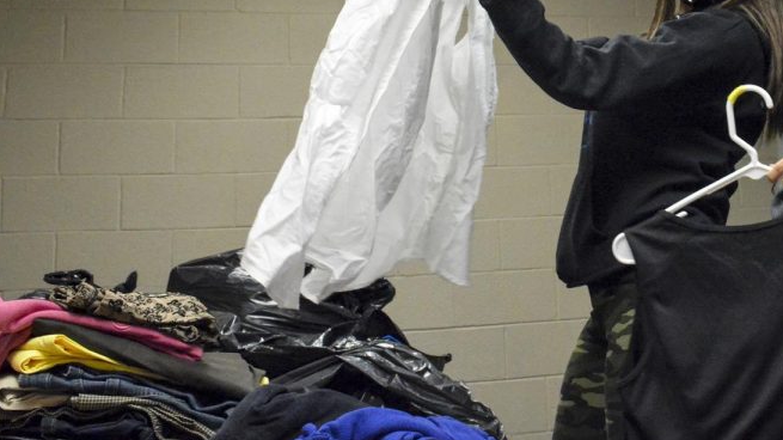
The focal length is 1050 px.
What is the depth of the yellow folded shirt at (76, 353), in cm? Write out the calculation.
Opposite edges: (9, 367), (138, 368)
Physical size: about 19.8 cm
Apparent size = sqrt((138 - 9)^2 + (368 - 367)^2) = 129 px
Distance from the camera = focal length * physical size / apparent size = 1050 * 19.8 / 129 = 161.2 cm
